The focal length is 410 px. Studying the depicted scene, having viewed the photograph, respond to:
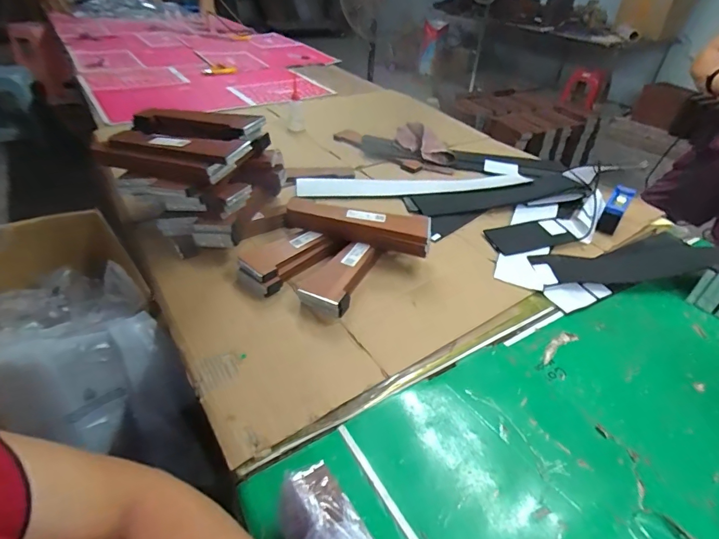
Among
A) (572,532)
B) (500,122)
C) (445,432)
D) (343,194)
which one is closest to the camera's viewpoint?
(572,532)

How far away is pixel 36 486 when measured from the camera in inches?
9.94

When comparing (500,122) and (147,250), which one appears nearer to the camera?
(147,250)

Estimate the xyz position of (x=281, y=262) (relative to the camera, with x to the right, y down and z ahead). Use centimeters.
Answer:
(-14.7, -1.3, 77.2)

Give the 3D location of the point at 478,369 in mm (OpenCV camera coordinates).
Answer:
(195, 164, 669)

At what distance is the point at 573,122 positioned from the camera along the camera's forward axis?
2.173 m

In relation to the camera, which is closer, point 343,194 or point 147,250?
point 147,250

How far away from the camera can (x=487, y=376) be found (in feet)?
2.160

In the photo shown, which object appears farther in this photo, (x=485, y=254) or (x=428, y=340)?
(x=485, y=254)

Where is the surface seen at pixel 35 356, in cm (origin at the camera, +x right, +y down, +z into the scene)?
(-51.5, 13.9, 65.0)

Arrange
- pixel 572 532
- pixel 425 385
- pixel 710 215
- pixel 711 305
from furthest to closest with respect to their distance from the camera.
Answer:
1. pixel 710 215
2. pixel 711 305
3. pixel 425 385
4. pixel 572 532

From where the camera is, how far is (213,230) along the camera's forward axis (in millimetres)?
786

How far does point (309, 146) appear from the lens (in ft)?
4.174

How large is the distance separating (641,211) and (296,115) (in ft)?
3.596

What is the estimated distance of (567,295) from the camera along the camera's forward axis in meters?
0.799

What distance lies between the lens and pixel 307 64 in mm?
2033

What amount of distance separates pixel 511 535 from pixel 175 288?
671 mm

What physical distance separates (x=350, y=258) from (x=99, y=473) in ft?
1.791

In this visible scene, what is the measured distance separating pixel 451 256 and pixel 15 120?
7.861 ft

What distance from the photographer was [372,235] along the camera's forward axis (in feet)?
2.665

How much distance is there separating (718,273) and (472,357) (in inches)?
20.05

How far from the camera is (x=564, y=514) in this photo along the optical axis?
0.497 m

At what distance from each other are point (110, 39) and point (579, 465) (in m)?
2.684
